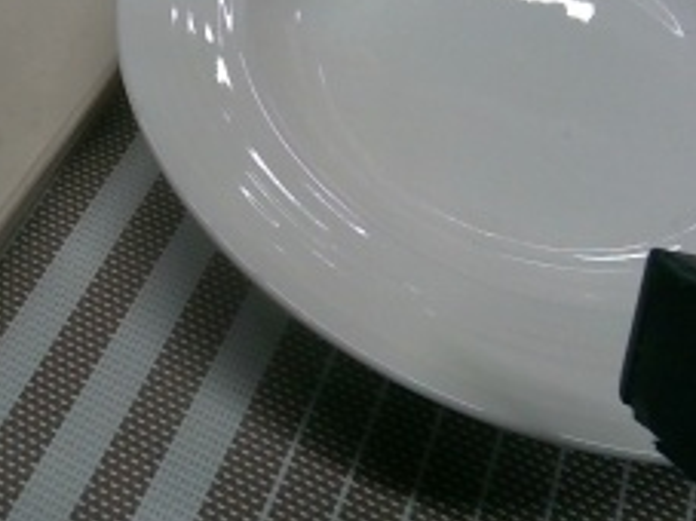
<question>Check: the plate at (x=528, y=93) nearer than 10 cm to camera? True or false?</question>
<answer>False</answer>
